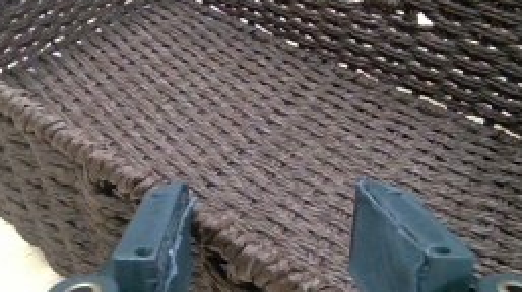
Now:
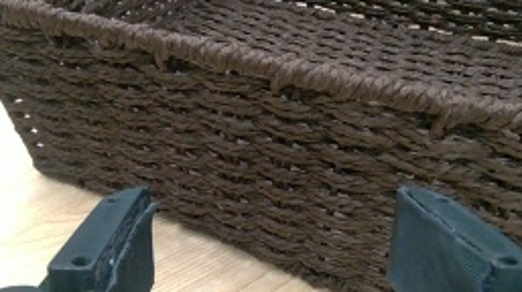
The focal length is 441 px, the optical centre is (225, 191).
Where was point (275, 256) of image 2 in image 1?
out of view
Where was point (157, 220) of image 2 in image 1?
hidden
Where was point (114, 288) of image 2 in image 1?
on the gripper
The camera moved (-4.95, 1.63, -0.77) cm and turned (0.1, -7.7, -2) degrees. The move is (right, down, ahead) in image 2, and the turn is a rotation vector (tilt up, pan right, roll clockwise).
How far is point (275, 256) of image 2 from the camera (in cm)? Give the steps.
Same point in image 1: out of view, so can't triangulate
Estimated depth ≈ 22.9 cm
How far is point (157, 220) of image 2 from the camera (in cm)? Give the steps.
Same point in image 1: hidden, so can't triangulate
Estimated depth ≈ 25.8 cm
